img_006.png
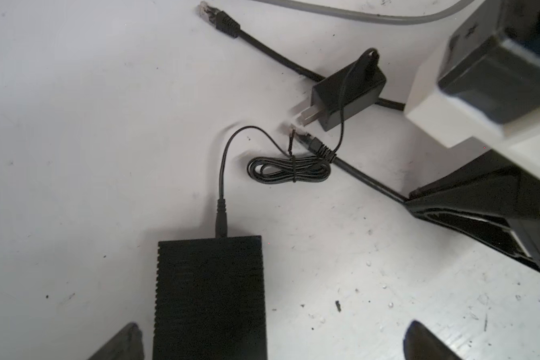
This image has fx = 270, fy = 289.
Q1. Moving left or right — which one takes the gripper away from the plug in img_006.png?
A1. Left.

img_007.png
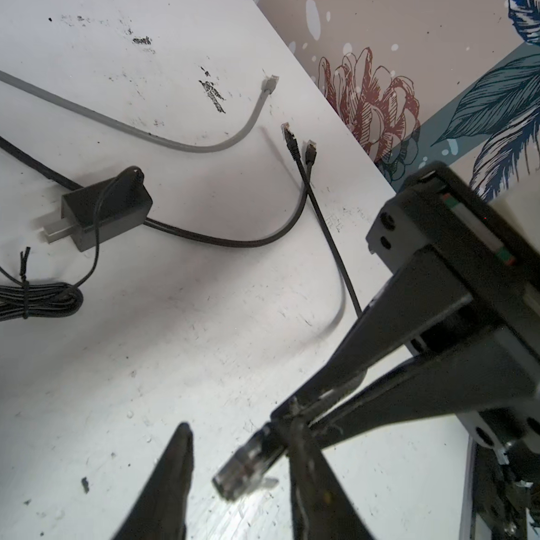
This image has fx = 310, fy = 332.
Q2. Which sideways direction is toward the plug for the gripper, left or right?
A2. Left.

